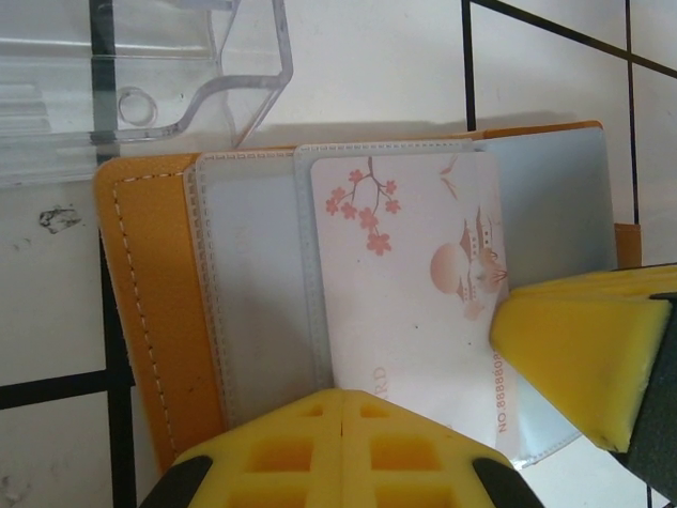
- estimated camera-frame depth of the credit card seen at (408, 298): 101 millimeters
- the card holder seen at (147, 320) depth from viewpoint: 73 millimeters
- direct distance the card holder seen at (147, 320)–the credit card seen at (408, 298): 57 millimeters
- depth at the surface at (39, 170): 73 millimeters
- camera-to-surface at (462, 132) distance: 127 millimeters
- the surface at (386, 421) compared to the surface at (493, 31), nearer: the surface at (386, 421)
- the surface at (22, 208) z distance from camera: 72 millimeters
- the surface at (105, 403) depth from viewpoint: 78 millimeters
